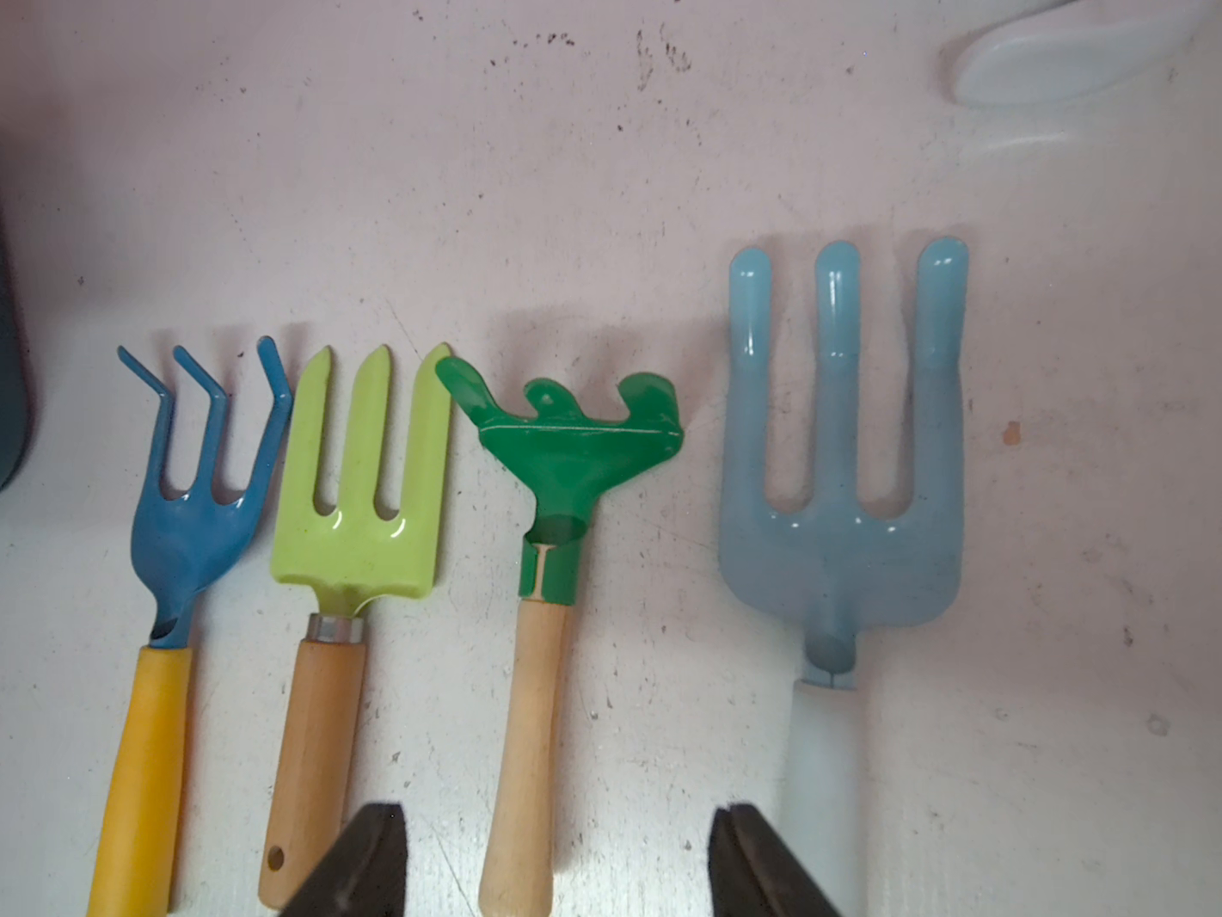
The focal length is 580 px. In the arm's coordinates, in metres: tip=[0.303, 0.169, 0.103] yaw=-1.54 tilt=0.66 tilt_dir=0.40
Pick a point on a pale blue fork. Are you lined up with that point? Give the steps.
Pale blue fork: pixel (842, 460)
Going straight down, the gripper lands at: (657, 726)
Error right in the picture ≈ 0.057 m
Error up in the picture ≈ 0.075 m
Picture right, in the arm's axes = (cos(yaw), sin(yaw)) = (cos(-1.54), sin(-1.54)) = (0.031, -1.000)
Picture up, in the arm's axes = (-sin(yaw), cos(yaw)) = (1.000, 0.031)
Move = error right · picture right + error up · picture up = 0.057 · (0.031, -1.000) + 0.075 · (1.000, 0.031) = (0.077, -0.055) m
Target = tip + move = (0.303, 0.169) + (0.077, -0.055) = (0.380, 0.114) m
Distance to move = √(0.077² + (-0.055)²) = 0.095 m
Lined up (within 0.02 m)? 0.095 ≥ 0.02, so no
